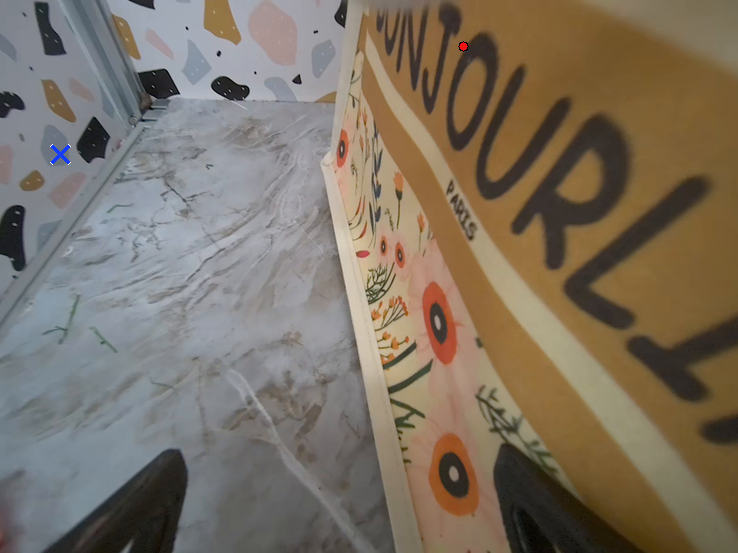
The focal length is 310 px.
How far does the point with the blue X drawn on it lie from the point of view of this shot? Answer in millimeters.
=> 301 millimetres, roughly.
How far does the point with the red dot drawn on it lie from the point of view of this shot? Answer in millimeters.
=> Roughly 97 millimetres.
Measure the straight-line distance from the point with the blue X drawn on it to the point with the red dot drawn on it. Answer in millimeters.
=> My estimate is 410 millimetres.
